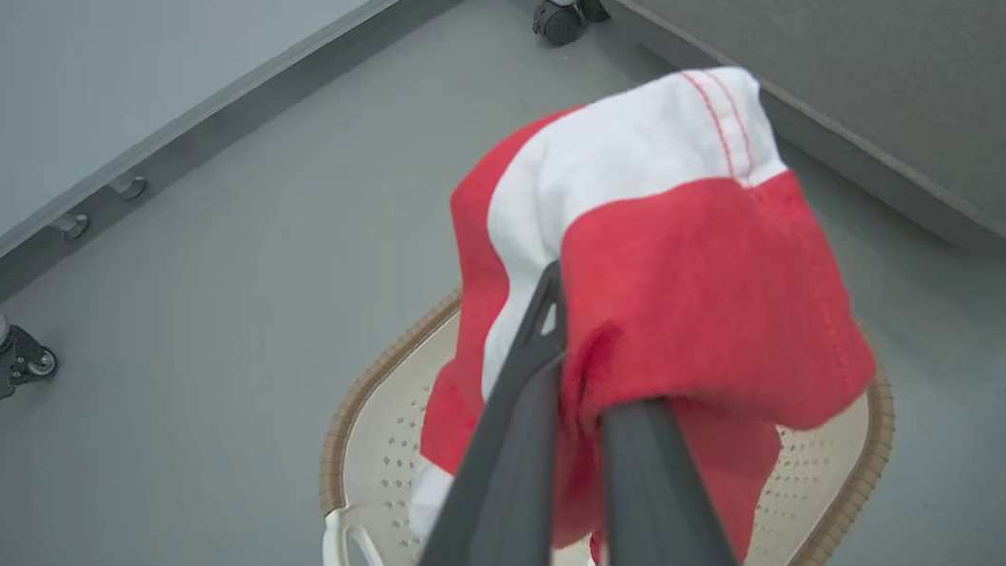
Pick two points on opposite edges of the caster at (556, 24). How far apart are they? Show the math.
Physical span ≈ 6.5 cm
Endpoints: (534, 18), (580, 32)
Span in pixels = √((580 - 534)² + (32 - 18)²) = 48 px
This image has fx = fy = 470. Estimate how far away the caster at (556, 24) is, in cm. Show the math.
Distance from the camera = focal length · physical span / span in pixels = 470 · 6.5 / 48 = 63.6 cm
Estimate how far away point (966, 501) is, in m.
0.34
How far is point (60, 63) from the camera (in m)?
0.45
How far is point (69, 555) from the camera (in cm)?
40.6
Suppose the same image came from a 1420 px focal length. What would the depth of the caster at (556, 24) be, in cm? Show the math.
Distance from the camera = focal length · physical span / span in pixels = 1420 · 6.5 / 48 = 192.3 cm
